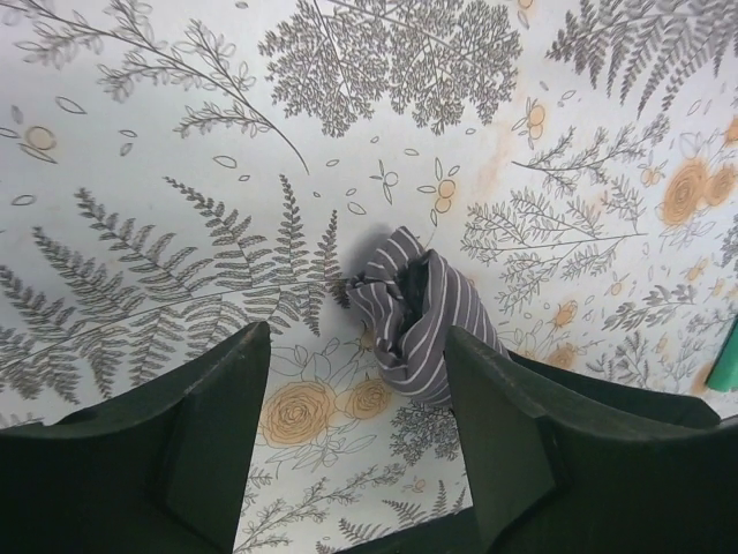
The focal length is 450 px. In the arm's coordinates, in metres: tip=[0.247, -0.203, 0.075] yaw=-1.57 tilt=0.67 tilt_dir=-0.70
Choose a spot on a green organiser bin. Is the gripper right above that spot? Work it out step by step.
Green organiser bin: pixel (723, 377)
Going straight down, the gripper lands at: (293, 274)
Error right in the image ≈ 0.405 m
Error up in the image ≈ -0.164 m
Image right, in the arm's axes = (cos(yaw), sin(yaw)) = (cos(-1.57), sin(-1.57)) = (0.001, -1.000)
Image up, in the arm's axes = (-sin(yaw), cos(yaw)) = (1.000, 0.001)
Move = error right * image right + error up * image up = 0.405 * (0.001, -1.000) + (-0.164) * (1.000, 0.001) = (-0.164, -0.405) m
Target = tip + move = (0.247, -0.203) + (-0.164, -0.405) = (0.083, -0.608) m
Length of the move = sqrt((-0.164)^2 + (-0.405)^2) = 0.437 m
Lined up (within 0.02 m)? 0.437 >= 0.02, so no
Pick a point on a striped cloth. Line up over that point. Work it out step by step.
Striped cloth: pixel (411, 357)
Going straight down, the gripper lands at: (293, 274)
Error right in the image ≈ 0.030 m
Error up in the image ≈ -0.022 m
Image right, in the arm's axes = (cos(yaw), sin(yaw)) = (cos(-1.57), sin(-1.57)) = (0.001, -1.000)
Image up, in the arm's axes = (-sin(yaw), cos(yaw)) = (1.000, 0.001)
Move = error right * image right + error up * image up = 0.030 * (0.001, -1.000) + (-0.022) * (1.000, 0.001) = (-0.022, -0.030) m
Target = tip + move = (0.247, -0.203) + (-0.022, -0.030) = (0.225, -0.233) m
Length of the move = sqrt((-0.022)^2 + (-0.030)^2) = 0.037 m
Lined up to begin with (within 0.02 m)? 0.037 >= 0.02, so no
